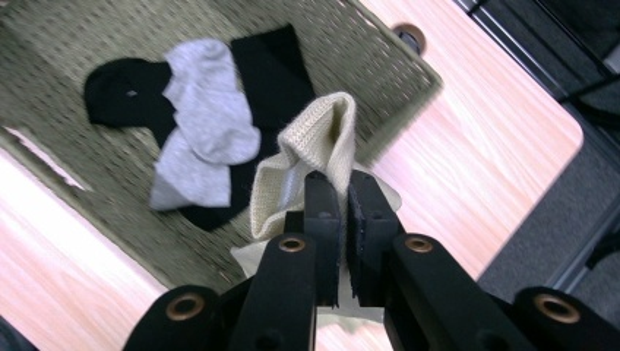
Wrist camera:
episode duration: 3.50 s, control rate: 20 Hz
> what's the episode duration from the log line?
The episode duration is 3.50 s.
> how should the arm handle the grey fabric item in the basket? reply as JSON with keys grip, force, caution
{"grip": "pinch a raised fold of the fabric", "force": "light but firm enough not to slip", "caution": "avoid picking up the black fabric touching it"}
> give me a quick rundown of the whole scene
A black gripper is holding a cream knitted piece of fabric that looks like a sock. Behind it, a woven grey-green basket sits on a light wood-look table with grey and black sock-like items inside. A dark grey floor shows past the table edge.
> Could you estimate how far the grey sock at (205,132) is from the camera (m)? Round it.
0.32 m
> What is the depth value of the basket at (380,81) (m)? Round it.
0.31 m
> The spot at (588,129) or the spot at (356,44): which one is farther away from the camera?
the spot at (588,129)
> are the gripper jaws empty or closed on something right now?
closed on something
